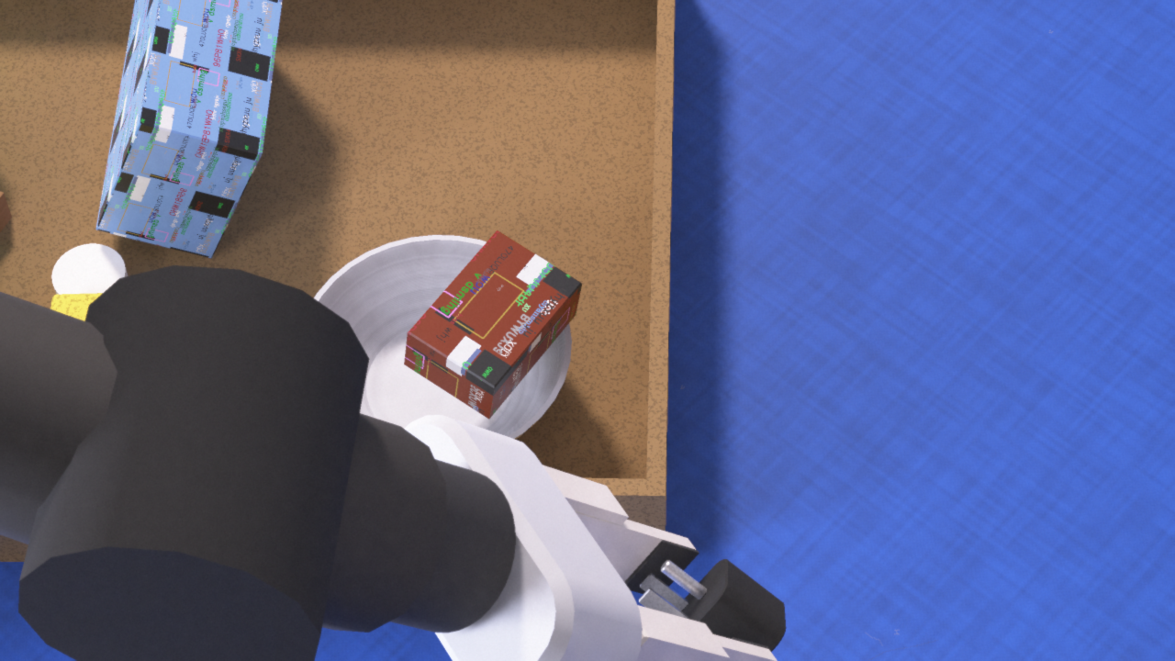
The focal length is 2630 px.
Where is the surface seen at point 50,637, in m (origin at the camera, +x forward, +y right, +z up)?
(0.725, -0.148, -0.085)

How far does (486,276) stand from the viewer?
4.267 feet

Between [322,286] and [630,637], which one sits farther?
[322,286]

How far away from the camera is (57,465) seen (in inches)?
27.78

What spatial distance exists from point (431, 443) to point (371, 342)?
1.732 feet

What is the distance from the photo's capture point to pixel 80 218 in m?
1.421

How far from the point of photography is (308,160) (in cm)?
144.1

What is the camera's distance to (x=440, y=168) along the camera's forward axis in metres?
1.436

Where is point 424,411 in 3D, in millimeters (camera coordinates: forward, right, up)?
(1342, -83, -42)

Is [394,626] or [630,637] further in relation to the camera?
[394,626]

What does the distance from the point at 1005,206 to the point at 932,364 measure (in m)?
0.112

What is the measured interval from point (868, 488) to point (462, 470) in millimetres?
546

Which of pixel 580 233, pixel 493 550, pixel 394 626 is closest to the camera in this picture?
pixel 493 550

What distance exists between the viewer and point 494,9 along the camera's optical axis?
1500 mm

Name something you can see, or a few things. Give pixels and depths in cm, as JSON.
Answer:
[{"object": "box", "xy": [492, 324], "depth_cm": 128.6}]

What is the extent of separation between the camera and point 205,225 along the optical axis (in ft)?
4.524

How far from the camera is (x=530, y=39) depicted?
1487 mm

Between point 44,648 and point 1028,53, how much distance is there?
0.631 m
